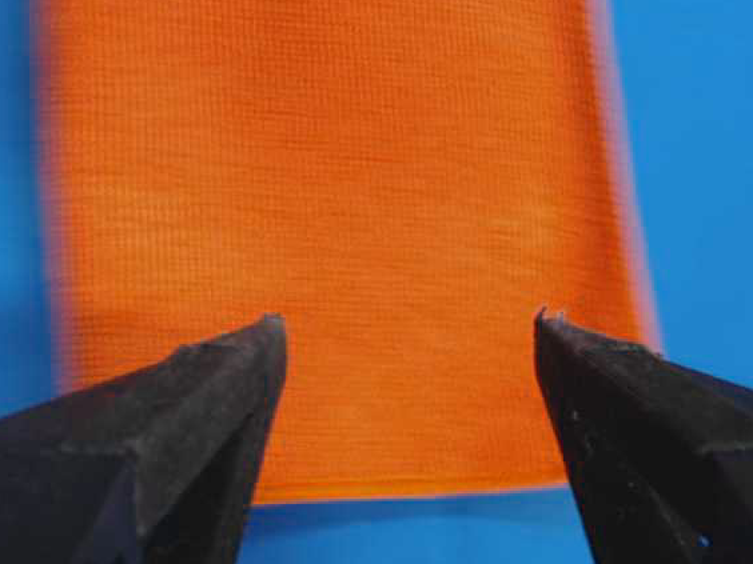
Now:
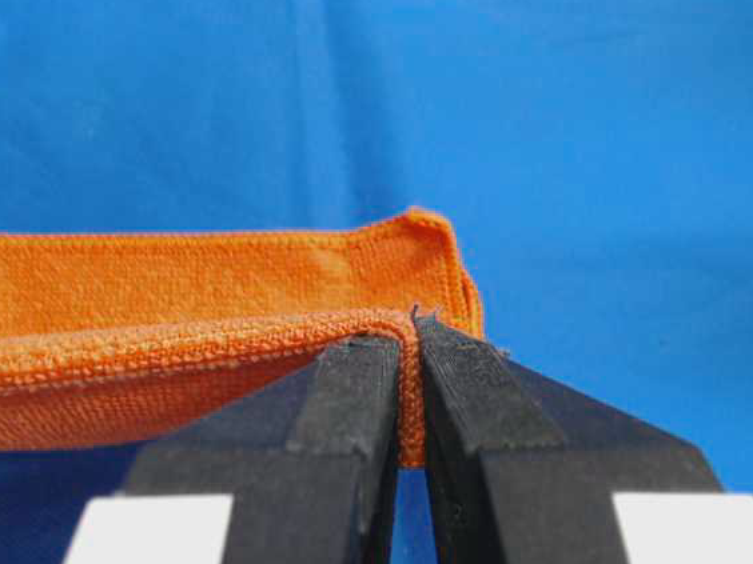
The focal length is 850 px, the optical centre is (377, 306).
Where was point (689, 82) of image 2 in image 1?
out of view
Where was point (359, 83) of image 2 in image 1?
out of view
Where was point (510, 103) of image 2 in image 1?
out of view
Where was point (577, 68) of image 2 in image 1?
out of view
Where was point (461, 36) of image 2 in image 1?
out of view
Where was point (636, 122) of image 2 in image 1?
out of view
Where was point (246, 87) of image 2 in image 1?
out of view
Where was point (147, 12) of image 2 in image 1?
out of view
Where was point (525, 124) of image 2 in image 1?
out of view
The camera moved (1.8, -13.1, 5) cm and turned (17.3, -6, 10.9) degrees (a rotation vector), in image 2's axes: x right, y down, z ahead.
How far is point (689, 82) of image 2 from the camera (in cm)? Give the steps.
In image 1: out of view, so can't triangulate
Estimated depth ≈ 30.2 cm
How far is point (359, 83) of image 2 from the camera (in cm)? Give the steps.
In image 1: out of view, so can't triangulate
Estimated depth ≈ 29.2 cm
